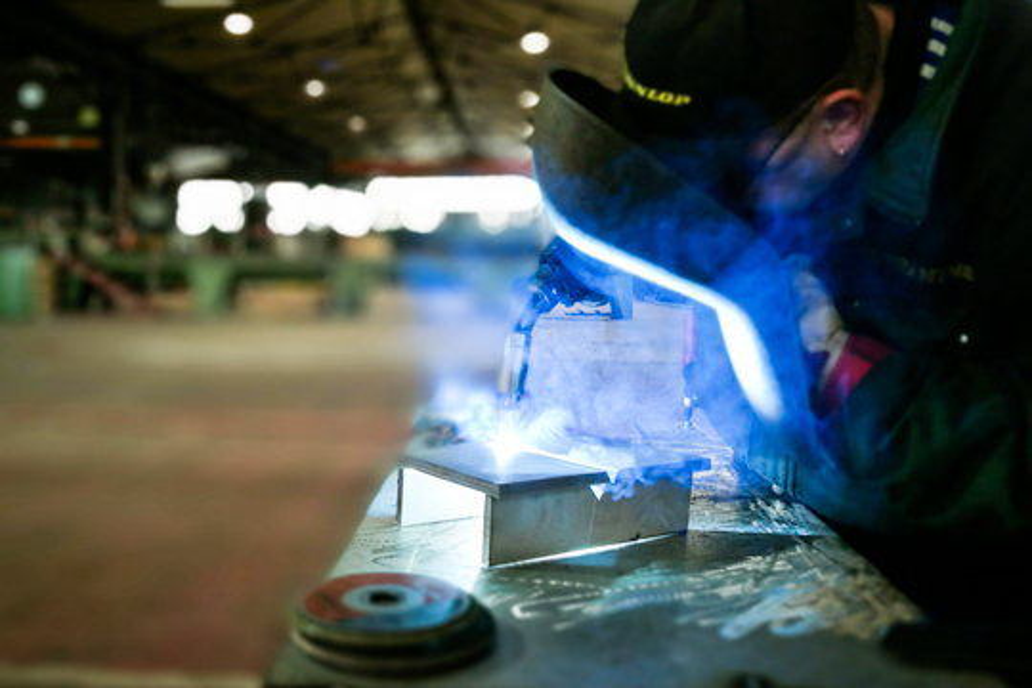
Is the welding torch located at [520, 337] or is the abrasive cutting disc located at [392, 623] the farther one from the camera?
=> the welding torch
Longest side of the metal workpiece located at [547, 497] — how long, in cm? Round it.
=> 22 centimetres
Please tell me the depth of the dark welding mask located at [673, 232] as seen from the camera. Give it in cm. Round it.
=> 78 centimetres
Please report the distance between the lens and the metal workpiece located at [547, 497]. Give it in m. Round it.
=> 0.81 metres
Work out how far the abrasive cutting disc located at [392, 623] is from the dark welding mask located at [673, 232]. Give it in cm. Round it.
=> 33 centimetres
